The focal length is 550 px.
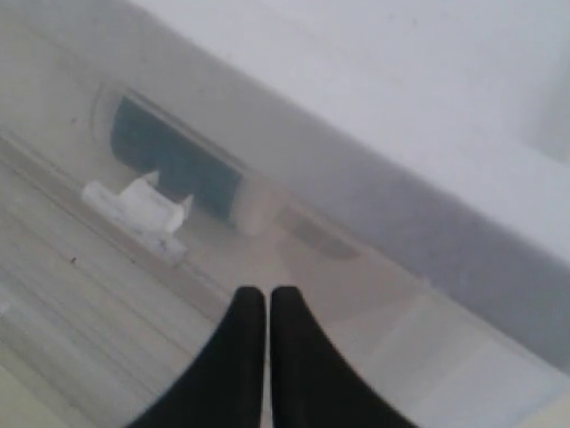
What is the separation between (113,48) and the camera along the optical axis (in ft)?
0.312

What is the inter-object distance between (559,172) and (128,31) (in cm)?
7.1

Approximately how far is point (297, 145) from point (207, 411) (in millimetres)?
39

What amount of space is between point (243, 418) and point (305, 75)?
0.161 feet

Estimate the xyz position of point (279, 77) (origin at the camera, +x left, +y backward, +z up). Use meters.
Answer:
(0.001, -0.082, 0.021)

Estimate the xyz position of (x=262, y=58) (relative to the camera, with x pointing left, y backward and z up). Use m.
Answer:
(0.003, -0.084, 0.024)

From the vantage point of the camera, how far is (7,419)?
24.6 cm

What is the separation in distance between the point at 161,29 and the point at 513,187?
58 mm

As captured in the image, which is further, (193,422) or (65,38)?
(65,38)

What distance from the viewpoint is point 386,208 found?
0.079 m

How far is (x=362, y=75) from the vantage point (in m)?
0.085

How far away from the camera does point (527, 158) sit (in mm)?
79

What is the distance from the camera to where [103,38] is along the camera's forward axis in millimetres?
95

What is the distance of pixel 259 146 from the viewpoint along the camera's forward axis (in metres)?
0.088

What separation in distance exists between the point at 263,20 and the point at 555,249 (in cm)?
5.6

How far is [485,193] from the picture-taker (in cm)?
7.3

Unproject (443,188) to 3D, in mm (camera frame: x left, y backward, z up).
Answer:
(-21, -73, 3)

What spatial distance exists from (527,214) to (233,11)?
0.181 ft

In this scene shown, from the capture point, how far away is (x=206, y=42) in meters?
0.084
